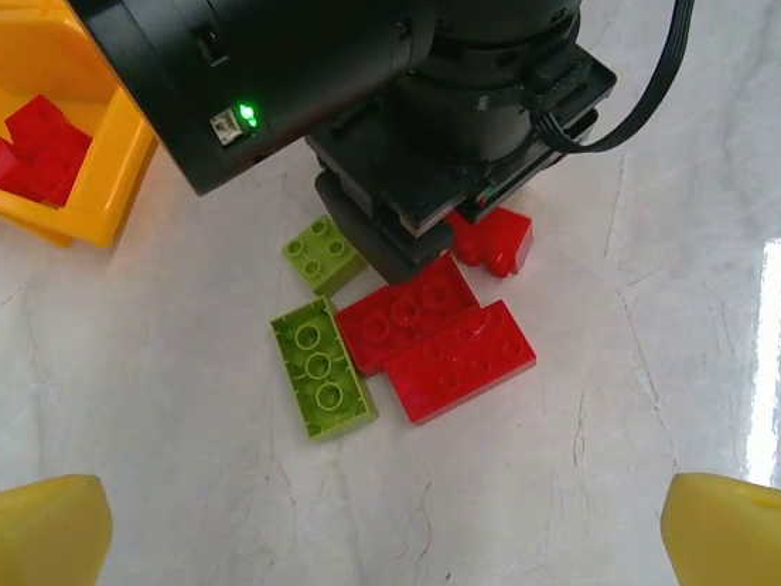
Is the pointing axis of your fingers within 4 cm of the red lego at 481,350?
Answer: No
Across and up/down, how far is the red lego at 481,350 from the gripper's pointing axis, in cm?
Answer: right 4.5; down 6.1
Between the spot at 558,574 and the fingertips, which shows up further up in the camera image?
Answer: The fingertips
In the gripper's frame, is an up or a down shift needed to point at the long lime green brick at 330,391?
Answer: down
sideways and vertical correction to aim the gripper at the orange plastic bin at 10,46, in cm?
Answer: left 23.4; up 6.1
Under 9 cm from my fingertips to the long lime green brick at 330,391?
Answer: No
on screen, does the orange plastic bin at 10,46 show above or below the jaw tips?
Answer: Above
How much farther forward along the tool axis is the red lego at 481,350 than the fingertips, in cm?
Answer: 14.8
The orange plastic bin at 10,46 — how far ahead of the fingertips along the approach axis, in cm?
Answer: 31.4
